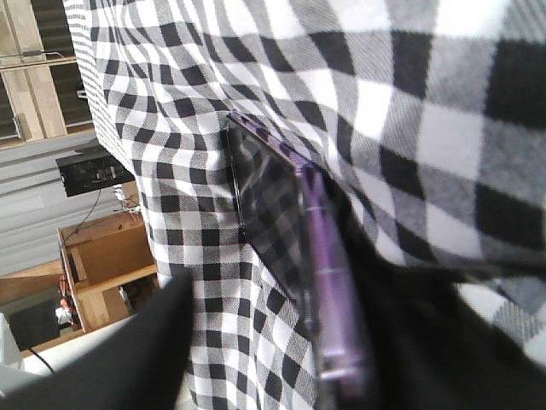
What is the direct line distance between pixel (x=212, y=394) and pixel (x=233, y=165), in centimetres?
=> 13.1 centimetres
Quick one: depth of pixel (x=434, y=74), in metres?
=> 0.064 metres
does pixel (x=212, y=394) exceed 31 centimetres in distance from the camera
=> no
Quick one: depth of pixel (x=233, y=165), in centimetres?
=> 22.3 centimetres
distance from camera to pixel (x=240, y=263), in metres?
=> 0.248 metres
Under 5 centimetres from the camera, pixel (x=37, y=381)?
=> no
